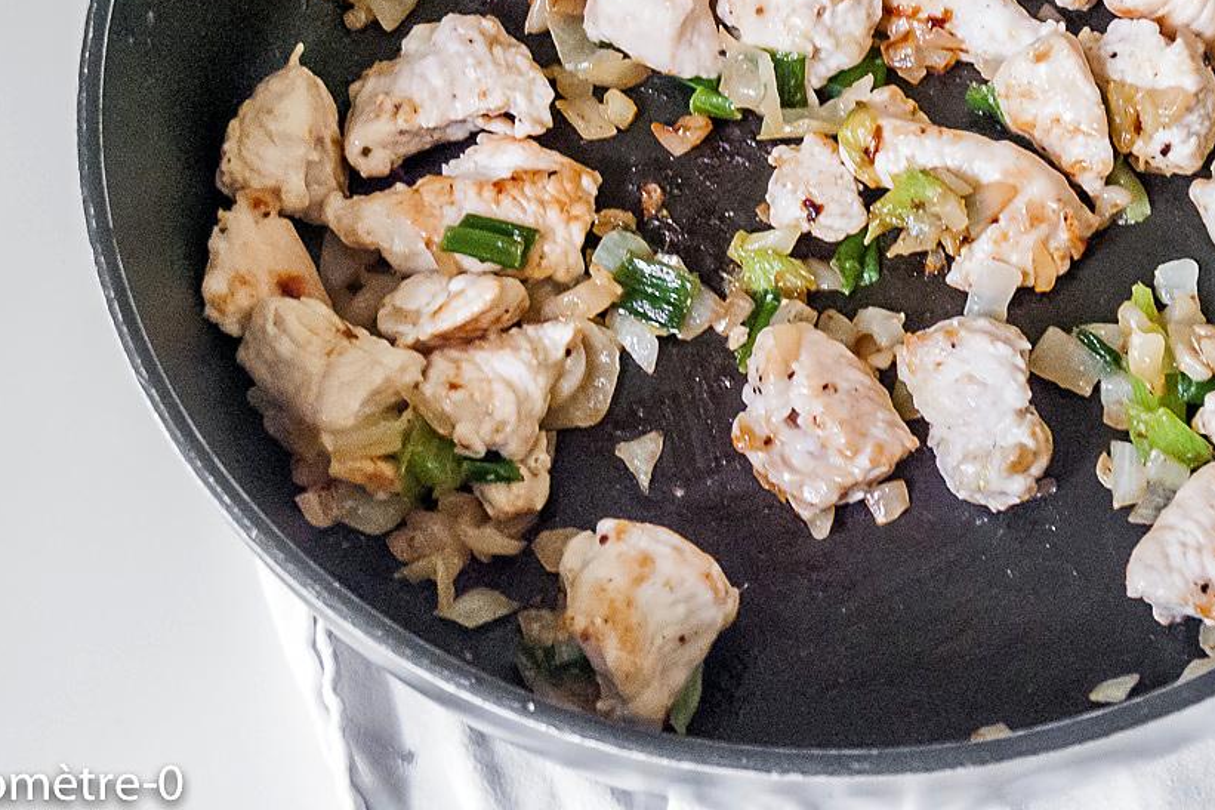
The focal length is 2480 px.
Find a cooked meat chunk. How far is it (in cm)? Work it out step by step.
Pixel: (481, 193)
Edge pixels: (324, 221), (595, 193)
Size in pixels = √((595 - 324)² + (221 - 193)²) = 272 px
Physical size ≈ 5.2 cm
Distance from the camera = focal length × physical size / size in pixels = 2480 × 5.2 / 272 = 47.4 cm
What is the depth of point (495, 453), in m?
0.45
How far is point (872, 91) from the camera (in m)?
0.49
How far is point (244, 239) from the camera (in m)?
0.46
